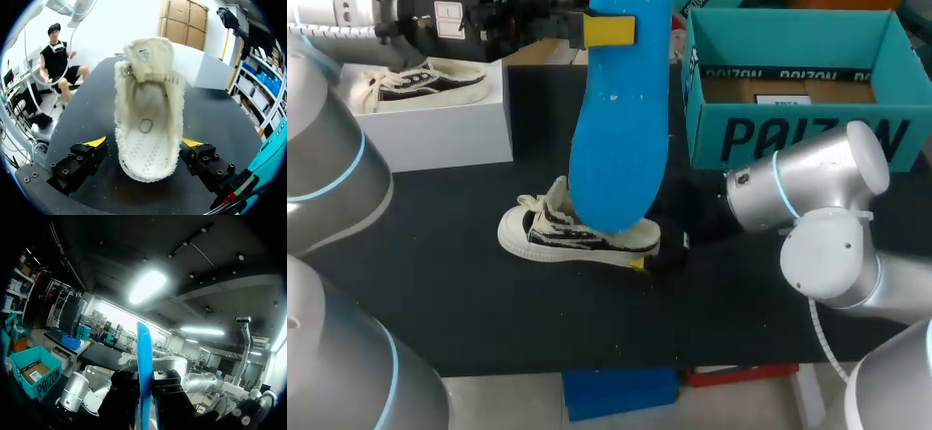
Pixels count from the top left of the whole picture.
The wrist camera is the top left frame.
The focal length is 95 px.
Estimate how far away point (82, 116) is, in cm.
16.5
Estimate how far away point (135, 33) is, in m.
1.083
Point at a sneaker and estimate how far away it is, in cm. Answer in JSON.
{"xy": [148, 130], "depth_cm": 14.7}
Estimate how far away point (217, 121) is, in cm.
19.3
